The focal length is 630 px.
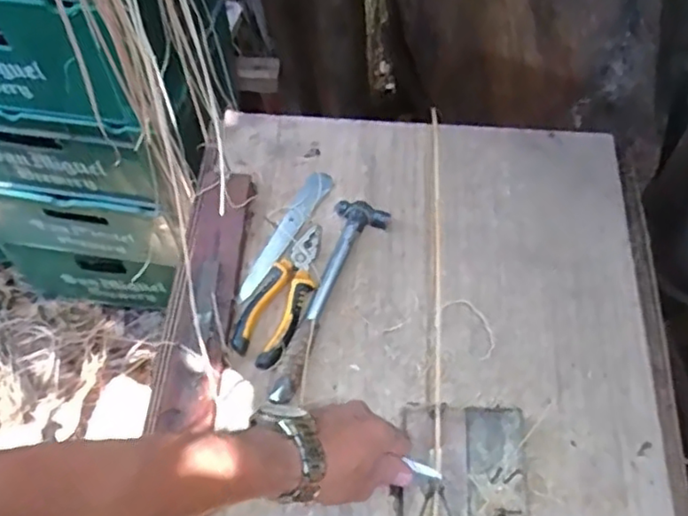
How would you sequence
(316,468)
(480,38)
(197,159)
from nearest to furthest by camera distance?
1. (316,468)
2. (197,159)
3. (480,38)

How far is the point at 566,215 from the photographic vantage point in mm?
700

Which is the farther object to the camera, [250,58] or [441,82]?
[250,58]

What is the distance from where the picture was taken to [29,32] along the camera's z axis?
0.776 metres

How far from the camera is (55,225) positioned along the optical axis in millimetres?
1171

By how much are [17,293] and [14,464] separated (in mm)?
1258

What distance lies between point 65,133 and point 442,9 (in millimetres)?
574

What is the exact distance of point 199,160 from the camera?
2.480 feet

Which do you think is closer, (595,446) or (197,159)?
(595,446)

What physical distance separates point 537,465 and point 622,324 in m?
0.178

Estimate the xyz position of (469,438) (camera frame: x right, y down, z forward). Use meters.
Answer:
(0.111, 0.160, 0.563)

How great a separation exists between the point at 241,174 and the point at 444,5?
0.402 meters

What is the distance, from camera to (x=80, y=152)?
96.4 cm

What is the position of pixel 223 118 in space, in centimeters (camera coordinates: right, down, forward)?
(-14.3, -16.6, 75.4)

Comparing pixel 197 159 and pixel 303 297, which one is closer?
pixel 303 297

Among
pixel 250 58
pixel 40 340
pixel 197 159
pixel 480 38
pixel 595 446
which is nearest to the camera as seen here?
pixel 595 446

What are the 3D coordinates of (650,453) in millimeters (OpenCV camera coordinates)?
(281, 180, 583)

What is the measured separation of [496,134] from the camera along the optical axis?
759 millimetres

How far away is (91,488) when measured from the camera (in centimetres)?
36.3

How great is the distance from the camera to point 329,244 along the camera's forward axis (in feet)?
2.221

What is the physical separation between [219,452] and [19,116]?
0.724 m

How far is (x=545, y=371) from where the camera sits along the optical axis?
61.5 centimetres

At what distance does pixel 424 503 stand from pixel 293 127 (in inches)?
17.43
